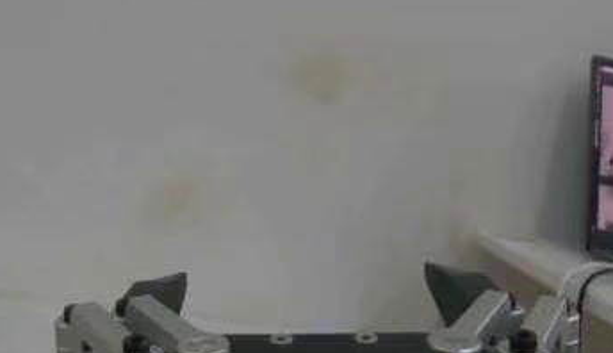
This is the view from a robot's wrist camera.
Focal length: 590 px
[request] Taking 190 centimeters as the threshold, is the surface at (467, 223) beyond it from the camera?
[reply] no
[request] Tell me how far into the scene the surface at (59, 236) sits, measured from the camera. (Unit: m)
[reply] 0.69 meters
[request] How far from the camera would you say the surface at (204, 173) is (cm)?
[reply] 71 centimeters
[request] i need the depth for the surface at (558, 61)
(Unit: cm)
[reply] 79 centimeters
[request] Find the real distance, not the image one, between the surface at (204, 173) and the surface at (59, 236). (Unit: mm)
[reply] 185 millimeters
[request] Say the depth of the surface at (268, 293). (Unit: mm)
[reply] 752 millimeters
